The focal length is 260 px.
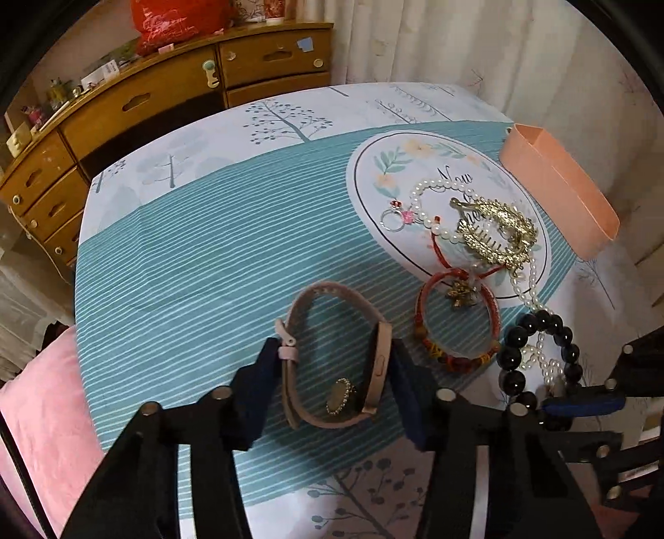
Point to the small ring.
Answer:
(394,218)

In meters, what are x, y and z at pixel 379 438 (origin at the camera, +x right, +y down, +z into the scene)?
(0.025, 0.079, 0.109)

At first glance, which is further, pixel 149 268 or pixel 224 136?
pixel 224 136

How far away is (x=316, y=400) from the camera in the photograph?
0.384 feet

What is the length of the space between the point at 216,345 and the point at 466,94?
0.565 metres

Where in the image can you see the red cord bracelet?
(456, 319)

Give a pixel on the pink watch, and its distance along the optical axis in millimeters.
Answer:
(334, 356), 128 millimeters

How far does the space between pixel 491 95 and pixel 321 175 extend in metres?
0.462

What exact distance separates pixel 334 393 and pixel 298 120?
0.839 feet

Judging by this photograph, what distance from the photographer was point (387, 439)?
109mm

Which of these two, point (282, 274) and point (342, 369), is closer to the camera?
point (342, 369)

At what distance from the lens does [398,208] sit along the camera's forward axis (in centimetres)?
17.7

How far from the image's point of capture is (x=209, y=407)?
0.067 meters

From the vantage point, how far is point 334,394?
4.60 inches

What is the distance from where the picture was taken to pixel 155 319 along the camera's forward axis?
12.9 cm

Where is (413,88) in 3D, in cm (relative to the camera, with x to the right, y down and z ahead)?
(13.7, -31.7, 31.6)

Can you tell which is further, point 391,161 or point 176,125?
point 176,125

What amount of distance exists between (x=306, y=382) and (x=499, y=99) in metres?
0.573

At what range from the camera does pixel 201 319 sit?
0.132 meters

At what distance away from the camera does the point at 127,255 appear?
147mm
